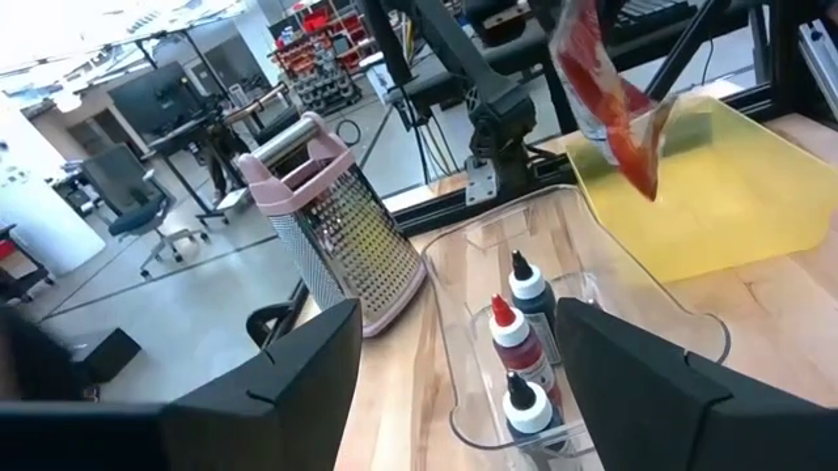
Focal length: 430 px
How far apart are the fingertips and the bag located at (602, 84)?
approximately 251 millimeters

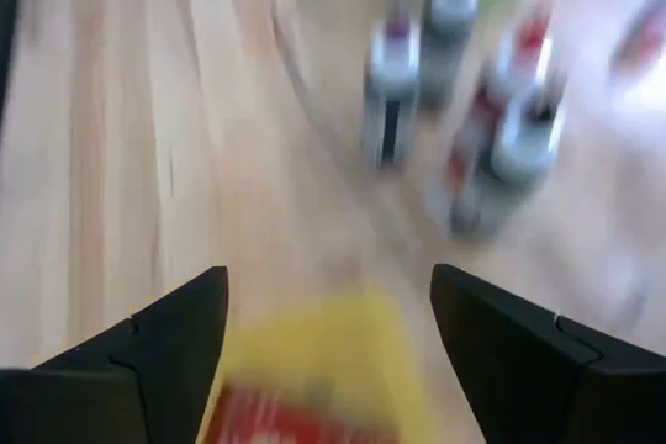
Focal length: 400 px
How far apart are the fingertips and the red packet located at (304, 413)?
approximately 158 millimeters

